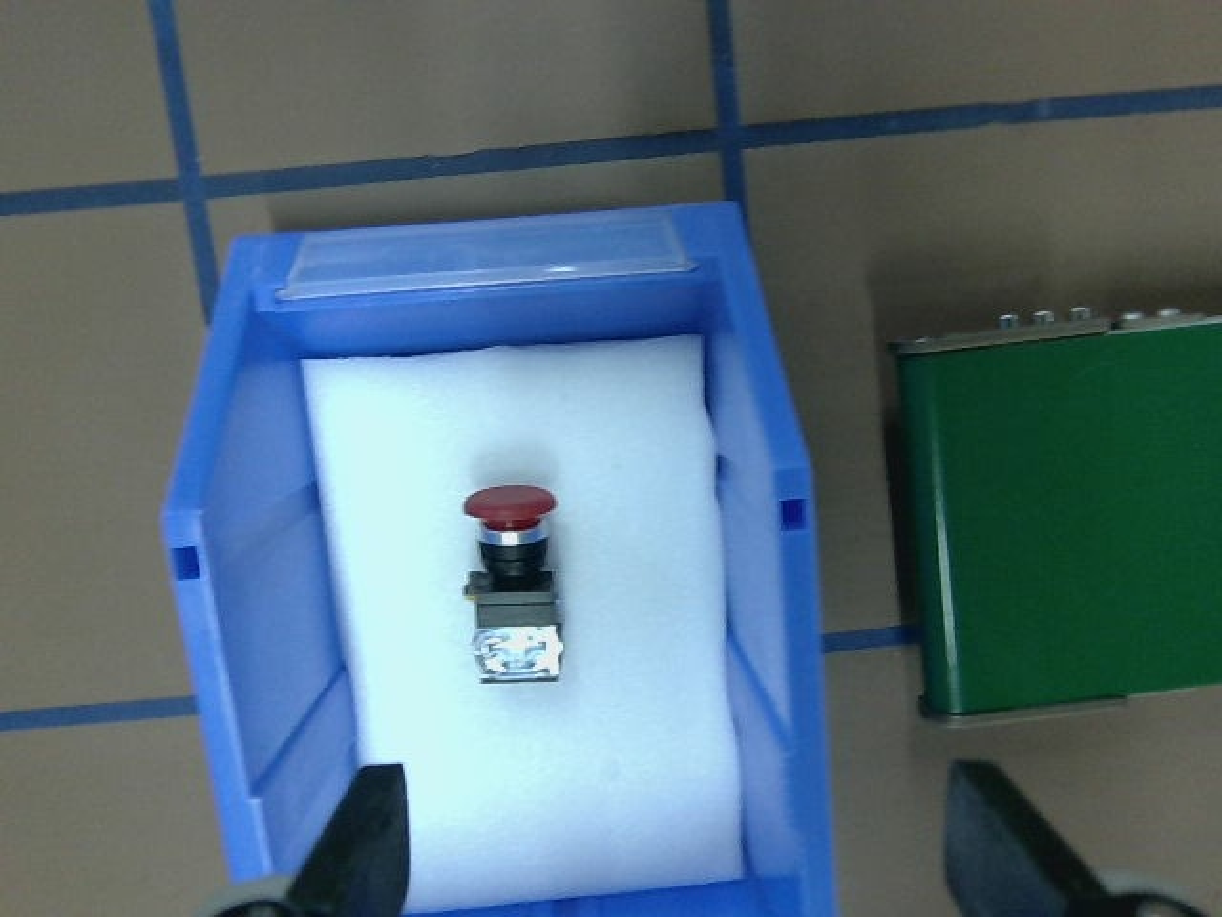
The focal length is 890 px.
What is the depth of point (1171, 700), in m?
0.446
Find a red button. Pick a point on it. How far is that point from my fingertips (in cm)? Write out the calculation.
Where the fingertips would meet: at (684, 779), depth ≈ 16.0 cm
Red button: at (510, 507), depth ≈ 34.9 cm
Forward = object depth - fingertip depth = 34.9 - 16.0 = 18.9 cm
Right of the fingertips ≈ -5.4 cm
Down from the fingertips ≈ -4.0 cm
Distance = sqrt(forward^2 + right^2 + down^2) = sqrt(18.9^2 + (-5.4)^2 + (-4.0)^2) = 20.1 cm
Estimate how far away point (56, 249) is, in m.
0.390
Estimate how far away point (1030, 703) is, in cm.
36.7
